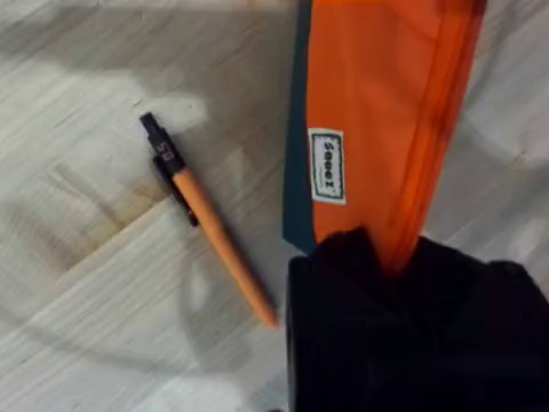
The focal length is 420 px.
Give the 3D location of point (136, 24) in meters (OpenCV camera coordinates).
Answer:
(-0.068, -0.089, 0.207)

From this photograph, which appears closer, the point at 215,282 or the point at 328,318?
the point at 328,318

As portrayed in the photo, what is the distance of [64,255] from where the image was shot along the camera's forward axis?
0.223m

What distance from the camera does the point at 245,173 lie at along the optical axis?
0.238m

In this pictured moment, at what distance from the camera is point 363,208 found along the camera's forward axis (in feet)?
0.588

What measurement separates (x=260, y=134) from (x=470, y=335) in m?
0.151

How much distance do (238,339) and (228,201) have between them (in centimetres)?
8.8

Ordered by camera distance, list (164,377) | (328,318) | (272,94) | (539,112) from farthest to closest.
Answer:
(539,112) → (164,377) → (272,94) → (328,318)

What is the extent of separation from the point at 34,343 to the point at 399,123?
0.221 meters

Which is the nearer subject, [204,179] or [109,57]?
[109,57]

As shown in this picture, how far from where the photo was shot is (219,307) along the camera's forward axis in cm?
25.2

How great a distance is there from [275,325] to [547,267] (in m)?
0.214

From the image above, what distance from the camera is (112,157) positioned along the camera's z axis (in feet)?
0.716

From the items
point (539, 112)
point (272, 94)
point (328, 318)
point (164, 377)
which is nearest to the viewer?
point (328, 318)

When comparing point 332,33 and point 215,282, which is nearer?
point 332,33

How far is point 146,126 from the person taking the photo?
8.37 inches

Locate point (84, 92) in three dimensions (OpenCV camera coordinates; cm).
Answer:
(-9.4, -5.6, 20.8)

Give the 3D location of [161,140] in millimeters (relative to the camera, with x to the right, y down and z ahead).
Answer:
(-57, -33, 214)

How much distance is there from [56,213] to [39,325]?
6.4 cm

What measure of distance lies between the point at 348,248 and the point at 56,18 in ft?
0.565

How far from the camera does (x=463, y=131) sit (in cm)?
26.7

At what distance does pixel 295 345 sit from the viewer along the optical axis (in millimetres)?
129

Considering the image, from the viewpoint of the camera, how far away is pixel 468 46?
14.9 cm
